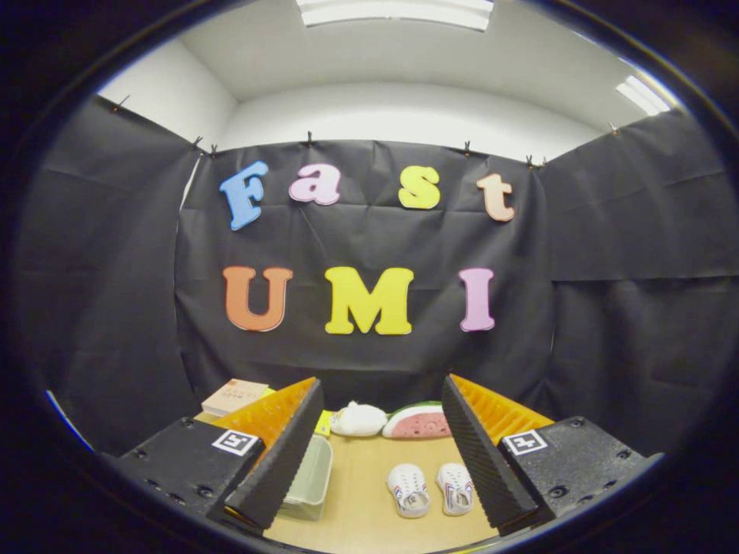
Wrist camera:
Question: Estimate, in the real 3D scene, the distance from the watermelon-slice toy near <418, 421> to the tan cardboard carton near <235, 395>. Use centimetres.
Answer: Roughly 58.5 cm in a straight line.

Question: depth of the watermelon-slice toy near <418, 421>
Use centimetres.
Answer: I'd say 63.1 cm.

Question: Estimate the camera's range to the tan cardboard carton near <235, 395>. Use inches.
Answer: 24.3 in from the camera.

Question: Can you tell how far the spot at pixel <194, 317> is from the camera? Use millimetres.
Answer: Roughly 879 mm.

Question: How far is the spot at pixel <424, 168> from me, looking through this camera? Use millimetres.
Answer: It's about 958 mm away.

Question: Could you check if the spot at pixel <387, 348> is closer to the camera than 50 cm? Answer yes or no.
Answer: no

